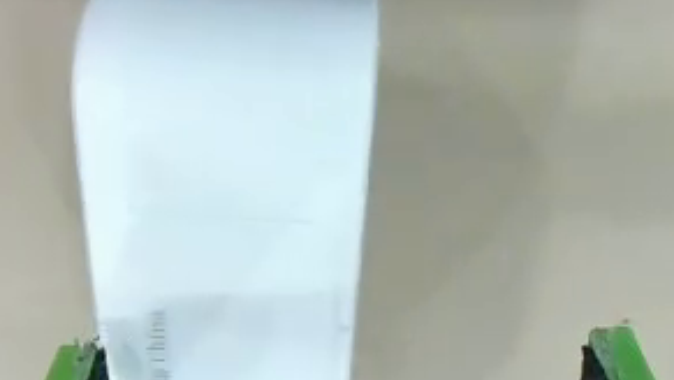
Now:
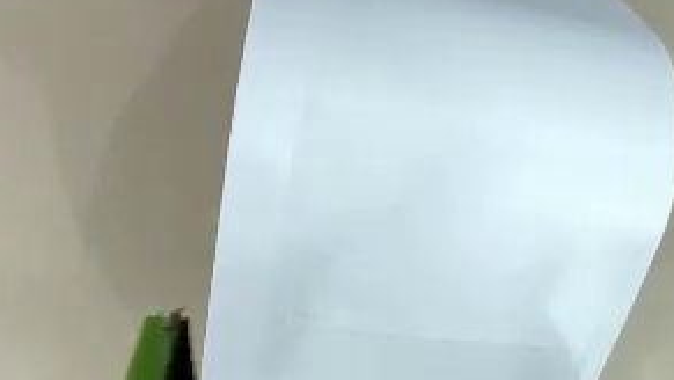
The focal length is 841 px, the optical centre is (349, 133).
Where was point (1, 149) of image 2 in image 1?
out of view
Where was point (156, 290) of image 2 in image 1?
hidden
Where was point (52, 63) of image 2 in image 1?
[23, 65]
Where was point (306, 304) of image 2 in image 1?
[135, 200]
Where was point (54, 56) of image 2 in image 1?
[24, 59]
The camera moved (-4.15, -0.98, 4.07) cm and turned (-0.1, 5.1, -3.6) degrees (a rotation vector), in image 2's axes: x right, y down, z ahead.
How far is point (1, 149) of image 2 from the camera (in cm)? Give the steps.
In image 1: out of view, so can't triangulate
Estimated depth ≈ 15.6 cm
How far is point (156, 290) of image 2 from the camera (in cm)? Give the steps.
In image 1: hidden, so can't triangulate
Estimated depth ≈ 17.2 cm
